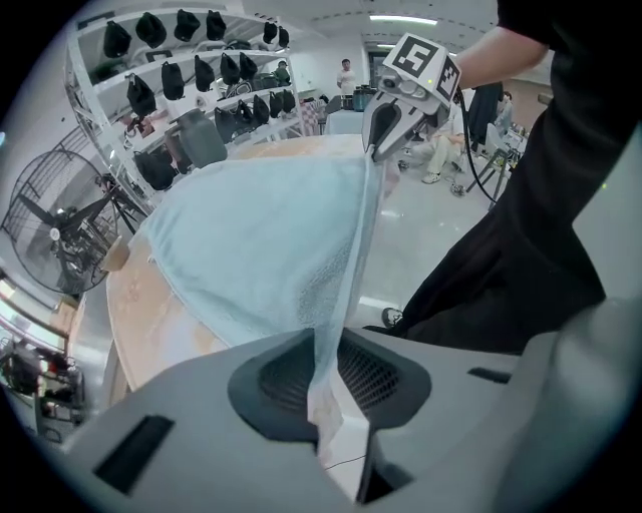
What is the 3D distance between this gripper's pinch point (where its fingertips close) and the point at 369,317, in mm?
804

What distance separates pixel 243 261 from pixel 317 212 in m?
0.101

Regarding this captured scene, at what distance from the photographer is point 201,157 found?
389mm

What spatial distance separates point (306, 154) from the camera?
31.8 cm

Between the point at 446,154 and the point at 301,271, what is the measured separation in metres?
1.924

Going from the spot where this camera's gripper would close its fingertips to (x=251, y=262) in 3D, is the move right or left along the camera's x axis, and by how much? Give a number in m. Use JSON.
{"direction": "left", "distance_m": 0.084}

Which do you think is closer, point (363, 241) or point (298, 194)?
point (363, 241)

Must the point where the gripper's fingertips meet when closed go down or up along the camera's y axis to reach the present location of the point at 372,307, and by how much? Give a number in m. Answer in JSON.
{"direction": "down", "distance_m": 0.258}

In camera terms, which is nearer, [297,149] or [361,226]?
[361,226]

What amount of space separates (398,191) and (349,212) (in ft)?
4.898

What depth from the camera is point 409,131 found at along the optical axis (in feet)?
0.530

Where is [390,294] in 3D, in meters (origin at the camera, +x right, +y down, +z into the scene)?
(0.412, 0.243, 0.853)

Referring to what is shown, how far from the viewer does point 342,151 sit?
11.82 inches

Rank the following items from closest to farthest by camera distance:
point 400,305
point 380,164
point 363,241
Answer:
point 363,241 → point 380,164 → point 400,305

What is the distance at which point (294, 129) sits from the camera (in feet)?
5.894

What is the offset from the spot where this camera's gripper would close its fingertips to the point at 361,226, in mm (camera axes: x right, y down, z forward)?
(32, -82, 42)

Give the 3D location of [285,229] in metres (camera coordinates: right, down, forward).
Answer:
(-0.042, -0.028, 0.167)

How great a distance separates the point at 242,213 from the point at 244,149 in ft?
1.585

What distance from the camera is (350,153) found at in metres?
0.288

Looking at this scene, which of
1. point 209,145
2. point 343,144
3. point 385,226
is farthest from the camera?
point 385,226

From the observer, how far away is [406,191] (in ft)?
4.351

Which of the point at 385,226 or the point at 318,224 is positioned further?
the point at 385,226

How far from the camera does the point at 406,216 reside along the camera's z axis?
1.153m

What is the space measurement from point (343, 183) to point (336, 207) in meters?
0.057

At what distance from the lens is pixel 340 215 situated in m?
0.166

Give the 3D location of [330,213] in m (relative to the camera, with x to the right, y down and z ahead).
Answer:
(0.009, -0.047, 0.171)

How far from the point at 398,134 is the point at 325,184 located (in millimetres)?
134
